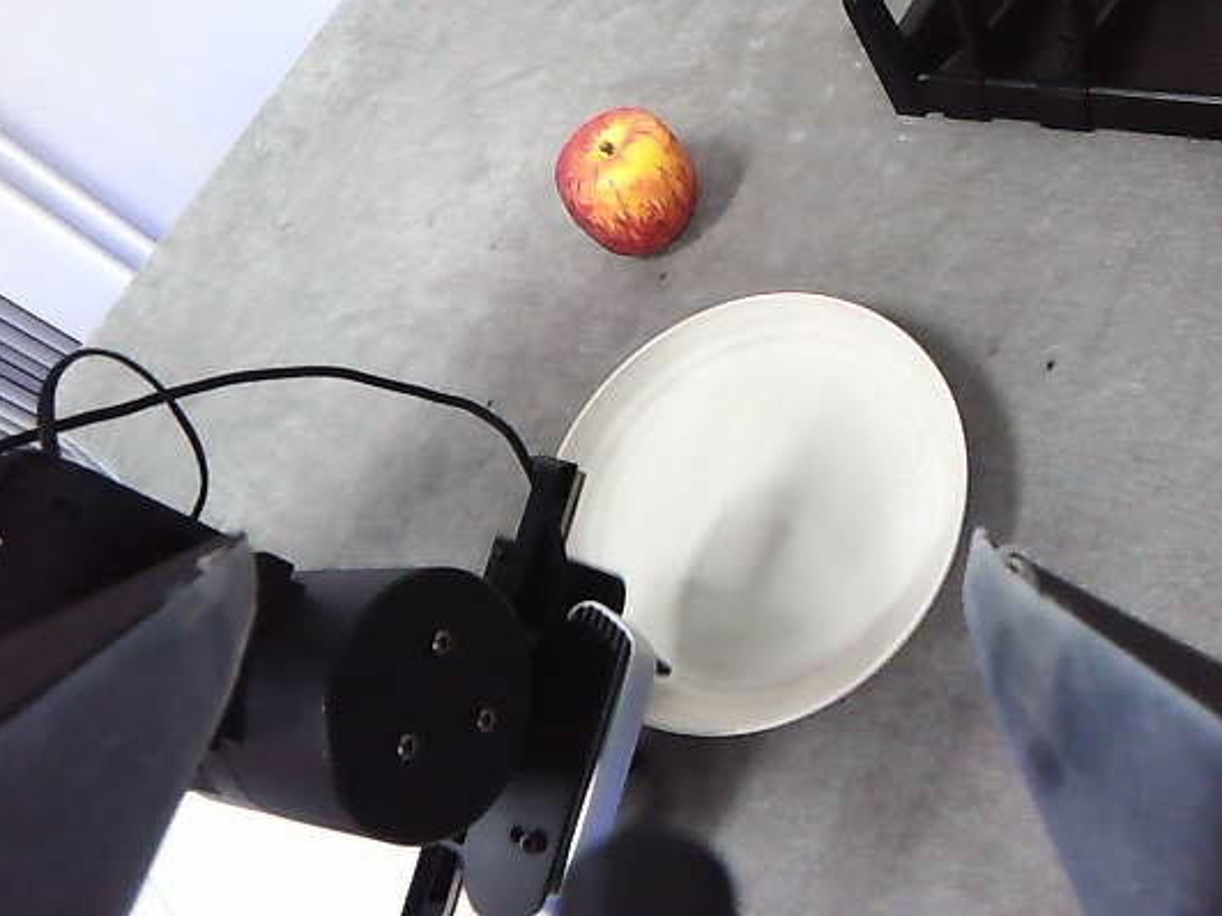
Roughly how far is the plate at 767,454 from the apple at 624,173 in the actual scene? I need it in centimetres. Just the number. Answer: 16
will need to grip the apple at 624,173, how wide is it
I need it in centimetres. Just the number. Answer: 8
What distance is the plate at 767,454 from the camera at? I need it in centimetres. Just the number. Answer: 47
